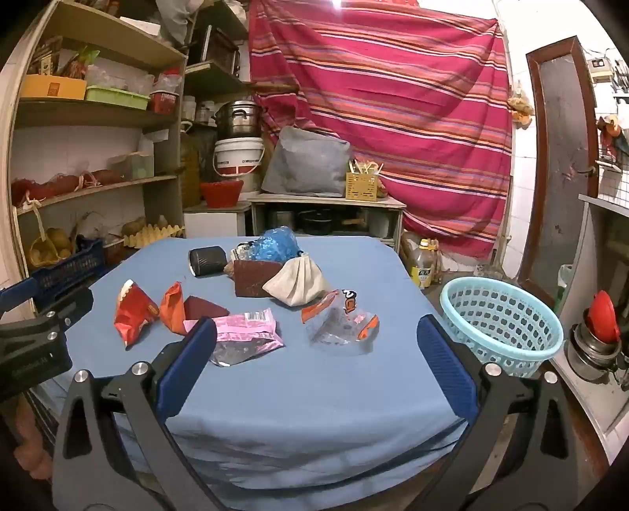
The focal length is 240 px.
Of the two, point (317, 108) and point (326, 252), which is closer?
point (326, 252)

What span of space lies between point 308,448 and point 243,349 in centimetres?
13.5

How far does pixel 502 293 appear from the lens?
15.37 inches

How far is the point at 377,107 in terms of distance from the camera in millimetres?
1274

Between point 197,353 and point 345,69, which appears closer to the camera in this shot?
point 197,353

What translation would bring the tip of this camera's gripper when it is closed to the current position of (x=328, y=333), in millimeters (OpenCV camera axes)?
(17, 71, 173)

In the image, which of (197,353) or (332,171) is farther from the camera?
(332,171)

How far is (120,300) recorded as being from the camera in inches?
9.98

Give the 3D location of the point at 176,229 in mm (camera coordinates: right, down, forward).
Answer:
(-673, -103, 1048)

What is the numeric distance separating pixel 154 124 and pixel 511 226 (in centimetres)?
248.7

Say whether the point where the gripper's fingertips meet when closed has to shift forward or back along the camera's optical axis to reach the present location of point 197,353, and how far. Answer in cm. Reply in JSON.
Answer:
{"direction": "back", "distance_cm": 4.6}

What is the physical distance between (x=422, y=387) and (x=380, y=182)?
4.038ft

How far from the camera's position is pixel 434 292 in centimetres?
137.8

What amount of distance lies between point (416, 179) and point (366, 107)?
0.550 meters

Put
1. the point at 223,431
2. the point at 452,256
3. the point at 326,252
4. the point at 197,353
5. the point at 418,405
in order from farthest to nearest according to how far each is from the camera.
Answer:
1. the point at 452,256
2. the point at 326,252
3. the point at 418,405
4. the point at 223,431
5. the point at 197,353

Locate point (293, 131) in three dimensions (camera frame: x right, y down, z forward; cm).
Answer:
(-11.0, -64.0, 119.5)

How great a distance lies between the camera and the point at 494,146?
4.068ft

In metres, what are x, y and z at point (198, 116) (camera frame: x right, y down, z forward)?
(-0.735, -0.849, 1.243)

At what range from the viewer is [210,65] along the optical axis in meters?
0.845

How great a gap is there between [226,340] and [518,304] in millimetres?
532

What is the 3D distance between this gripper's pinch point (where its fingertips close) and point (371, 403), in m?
0.151

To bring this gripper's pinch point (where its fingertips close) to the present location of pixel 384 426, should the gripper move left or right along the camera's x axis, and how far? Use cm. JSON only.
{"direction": "right", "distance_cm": 6.6}

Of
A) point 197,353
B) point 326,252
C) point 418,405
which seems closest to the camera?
point 197,353

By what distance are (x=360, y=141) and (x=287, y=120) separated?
47.7 centimetres

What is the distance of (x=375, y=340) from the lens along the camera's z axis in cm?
30.0

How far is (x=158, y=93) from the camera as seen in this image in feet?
2.380

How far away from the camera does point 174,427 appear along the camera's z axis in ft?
0.535
